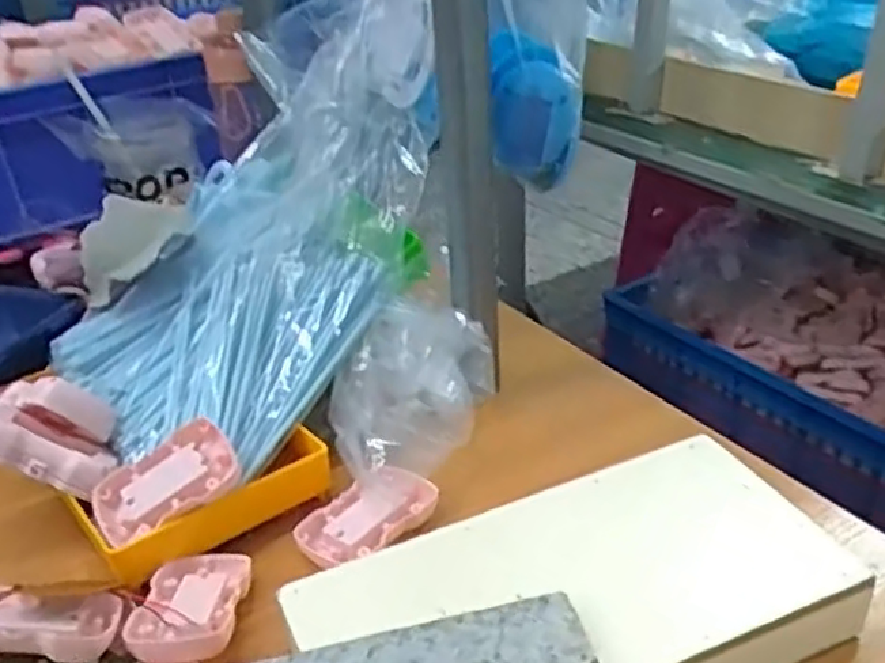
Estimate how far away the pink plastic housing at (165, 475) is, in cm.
54.5
